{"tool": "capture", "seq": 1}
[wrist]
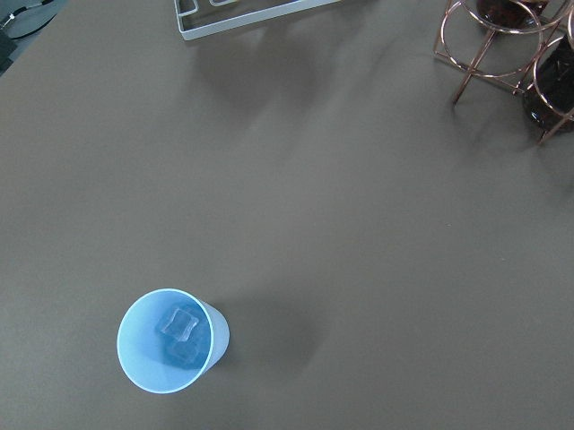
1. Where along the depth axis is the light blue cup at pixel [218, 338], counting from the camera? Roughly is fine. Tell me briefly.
It's roughly 34 centimeters from the lens.
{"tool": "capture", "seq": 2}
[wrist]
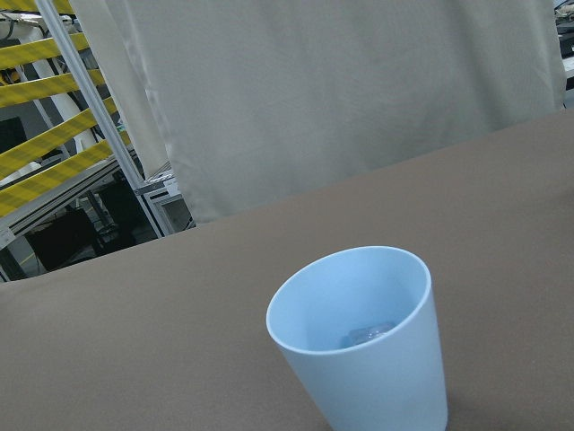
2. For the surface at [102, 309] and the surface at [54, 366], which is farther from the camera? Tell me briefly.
The farther one is the surface at [102, 309].
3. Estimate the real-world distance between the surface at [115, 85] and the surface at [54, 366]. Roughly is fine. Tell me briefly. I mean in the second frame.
That's roughly 112 centimeters.
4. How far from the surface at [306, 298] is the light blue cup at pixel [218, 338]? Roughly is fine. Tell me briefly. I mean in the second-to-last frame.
Straight line: 9 centimeters.
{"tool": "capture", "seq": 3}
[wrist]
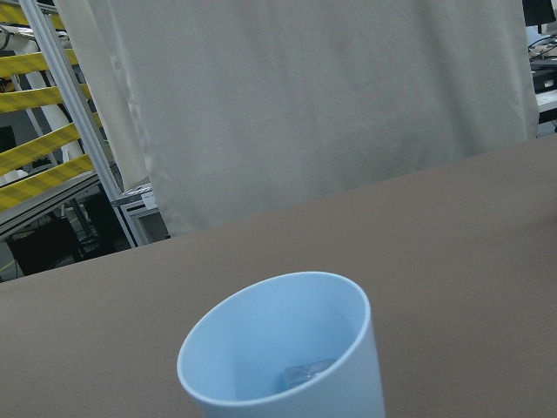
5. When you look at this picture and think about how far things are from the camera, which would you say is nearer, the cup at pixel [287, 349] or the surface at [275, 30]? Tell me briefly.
The cup at pixel [287, 349], by the look of it.
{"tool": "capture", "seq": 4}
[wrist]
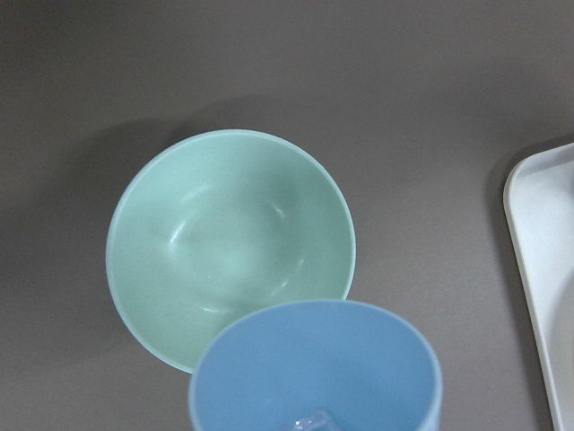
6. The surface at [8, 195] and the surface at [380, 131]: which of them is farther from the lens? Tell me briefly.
The surface at [380, 131] is deeper.
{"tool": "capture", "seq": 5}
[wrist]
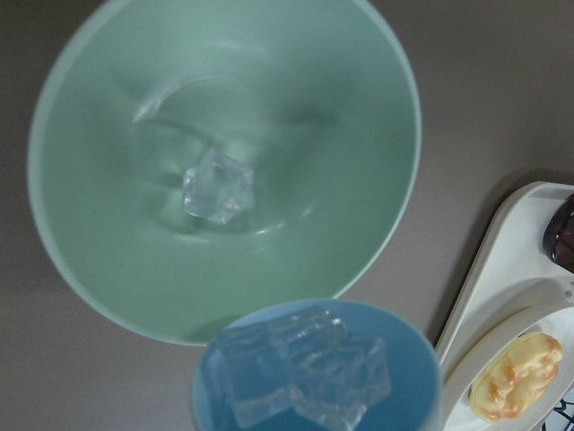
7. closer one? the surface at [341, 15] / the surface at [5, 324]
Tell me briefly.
The surface at [341, 15] is the nearer one.
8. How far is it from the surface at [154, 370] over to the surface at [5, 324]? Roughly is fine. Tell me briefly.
It's about 8 centimeters.
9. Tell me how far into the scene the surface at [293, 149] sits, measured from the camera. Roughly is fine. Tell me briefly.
20 centimeters.
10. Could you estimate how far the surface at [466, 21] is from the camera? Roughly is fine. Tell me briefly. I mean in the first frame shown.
About 44 centimeters from the camera.
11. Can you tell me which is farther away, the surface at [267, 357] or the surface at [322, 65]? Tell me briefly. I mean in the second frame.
the surface at [322, 65]
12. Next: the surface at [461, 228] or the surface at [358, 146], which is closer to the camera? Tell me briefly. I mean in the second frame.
the surface at [461, 228]
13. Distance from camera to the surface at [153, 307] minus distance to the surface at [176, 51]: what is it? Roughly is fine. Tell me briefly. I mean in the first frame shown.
Approximately -13 centimeters.
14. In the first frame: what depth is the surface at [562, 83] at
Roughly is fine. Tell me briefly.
Around 34 centimeters.
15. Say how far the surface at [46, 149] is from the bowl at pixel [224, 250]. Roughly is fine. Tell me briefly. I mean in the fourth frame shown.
13 centimeters
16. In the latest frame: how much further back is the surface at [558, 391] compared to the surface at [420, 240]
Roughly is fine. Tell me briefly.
16 centimeters, approximately.
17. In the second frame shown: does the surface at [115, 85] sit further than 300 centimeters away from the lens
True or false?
false
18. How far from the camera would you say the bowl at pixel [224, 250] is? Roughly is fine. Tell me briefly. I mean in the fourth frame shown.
That's 27 centimeters.
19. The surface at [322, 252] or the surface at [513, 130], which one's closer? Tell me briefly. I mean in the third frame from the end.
It's the surface at [322, 252].
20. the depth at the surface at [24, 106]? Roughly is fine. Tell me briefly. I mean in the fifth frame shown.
I'd say 15 centimeters.
